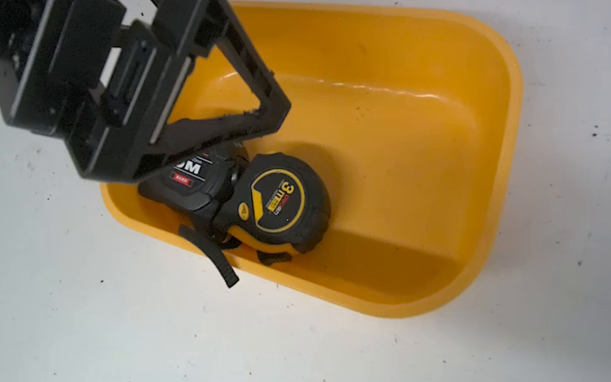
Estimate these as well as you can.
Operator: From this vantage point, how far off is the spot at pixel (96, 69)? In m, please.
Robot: 0.135 metres
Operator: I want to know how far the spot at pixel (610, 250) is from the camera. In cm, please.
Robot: 24.8 centimetres
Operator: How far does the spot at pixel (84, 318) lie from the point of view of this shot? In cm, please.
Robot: 31.6 centimetres
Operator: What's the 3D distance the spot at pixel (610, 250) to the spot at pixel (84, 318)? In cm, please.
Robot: 34.7 centimetres
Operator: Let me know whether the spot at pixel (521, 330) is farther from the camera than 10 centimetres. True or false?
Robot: true
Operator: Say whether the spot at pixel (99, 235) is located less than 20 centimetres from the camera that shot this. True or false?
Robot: false
